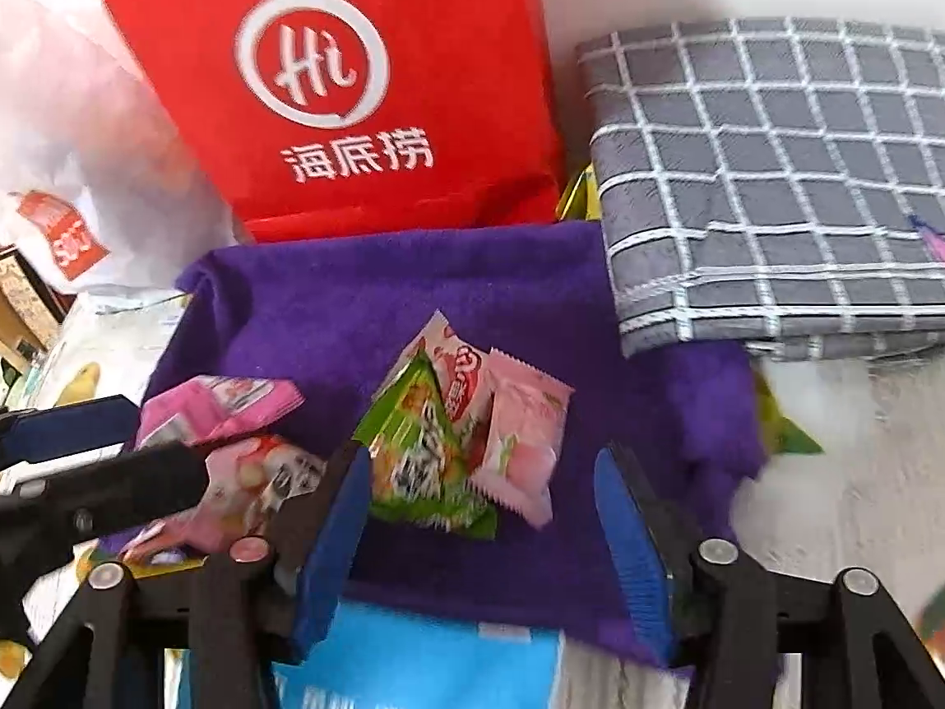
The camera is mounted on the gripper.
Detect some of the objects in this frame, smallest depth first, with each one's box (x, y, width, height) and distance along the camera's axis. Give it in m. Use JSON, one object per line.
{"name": "pink snack packet", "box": [123, 434, 202, 129], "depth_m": 0.187}
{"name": "green snack packet", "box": [354, 350, 143, 189], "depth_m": 0.193}
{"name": "pink snack packet", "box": [470, 350, 103, 178], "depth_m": 0.210}
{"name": "pink snack packet", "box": [137, 376, 166, 71], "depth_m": 0.223}
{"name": "pink snack packet", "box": [378, 311, 115, 156], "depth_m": 0.235}
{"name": "purple cloth", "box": [148, 223, 616, 433], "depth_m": 0.319}

